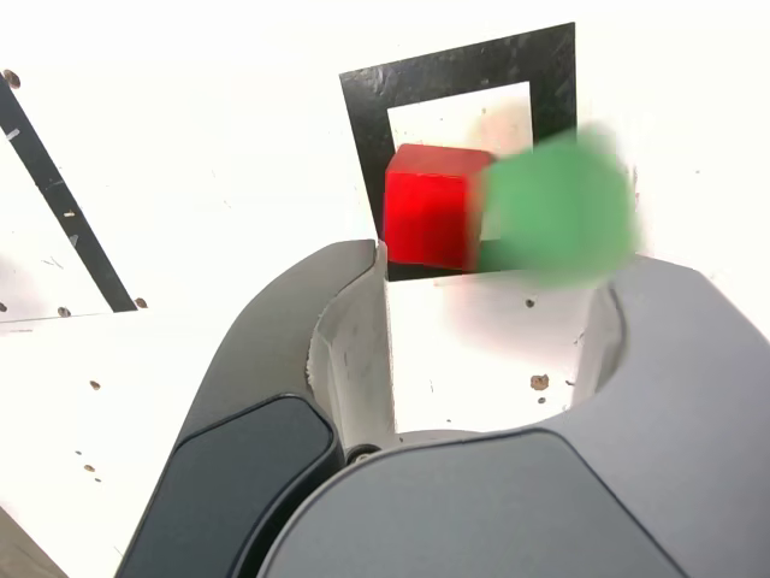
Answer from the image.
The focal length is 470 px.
**How wide should I open the fingers to get around the red cube at (431, 217)?**
3.8 centimetres.

**How far would I have to move to get from the thin black strip at (30, 153) to the red cube at (431, 217) in a straight line?**
22.8 centimetres.

**which is deeper the red cube at (431, 217) or the thin black strip at (30, 153)**
The thin black strip.

